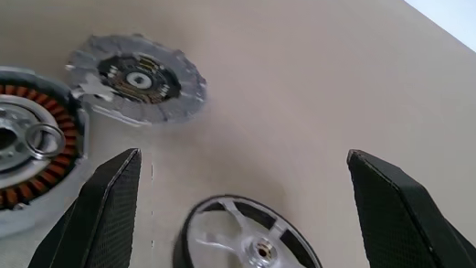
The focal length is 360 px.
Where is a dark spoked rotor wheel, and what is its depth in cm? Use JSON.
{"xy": [274, 255], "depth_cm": 18.7}
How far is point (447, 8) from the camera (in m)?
0.519
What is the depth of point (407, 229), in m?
0.073
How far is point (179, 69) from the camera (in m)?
0.260
